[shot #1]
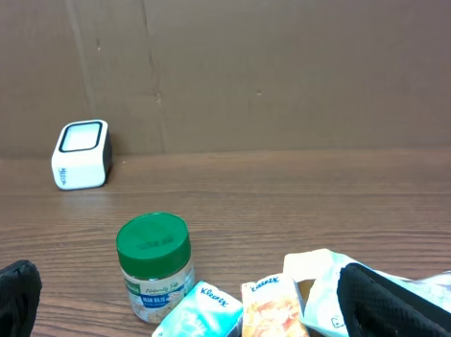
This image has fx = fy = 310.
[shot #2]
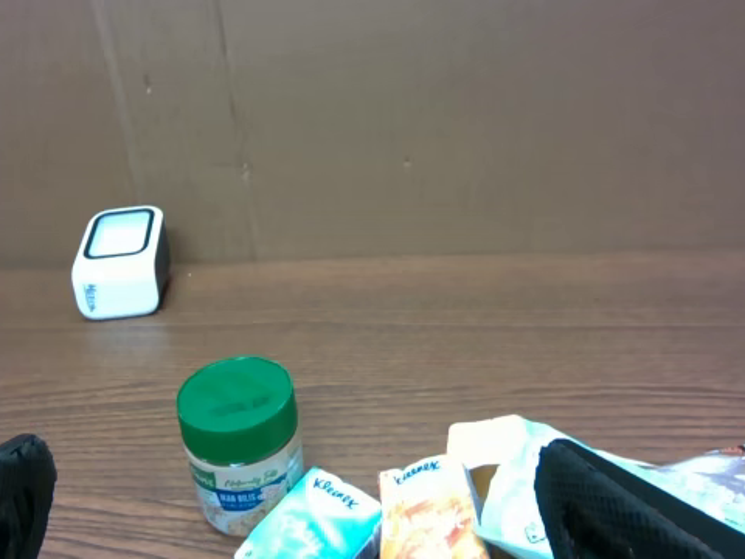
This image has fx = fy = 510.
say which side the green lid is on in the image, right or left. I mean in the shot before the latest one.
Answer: Left.
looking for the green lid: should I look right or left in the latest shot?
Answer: Left.
